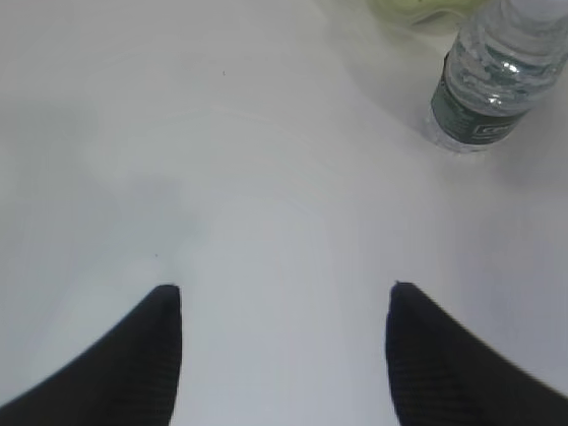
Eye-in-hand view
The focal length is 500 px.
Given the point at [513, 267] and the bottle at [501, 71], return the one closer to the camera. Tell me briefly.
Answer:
The bottle at [501, 71] is nearer.
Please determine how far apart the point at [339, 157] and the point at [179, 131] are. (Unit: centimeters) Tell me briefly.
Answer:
Roughly 13.8 centimetres.
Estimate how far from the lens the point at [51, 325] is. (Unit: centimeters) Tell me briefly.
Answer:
Roughly 40.6 centimetres from the viewpoint.
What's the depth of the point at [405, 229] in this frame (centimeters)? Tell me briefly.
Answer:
37.4 centimetres or so.
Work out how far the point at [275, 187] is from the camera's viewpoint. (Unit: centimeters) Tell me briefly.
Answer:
39.6 centimetres, roughly.
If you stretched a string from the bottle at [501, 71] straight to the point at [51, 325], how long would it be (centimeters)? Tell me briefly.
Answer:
Around 37.2 centimetres.
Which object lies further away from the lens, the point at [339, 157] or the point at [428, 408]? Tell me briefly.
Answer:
Probably the point at [339, 157].
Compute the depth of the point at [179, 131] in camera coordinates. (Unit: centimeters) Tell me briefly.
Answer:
Maybe 41.9 centimetres.
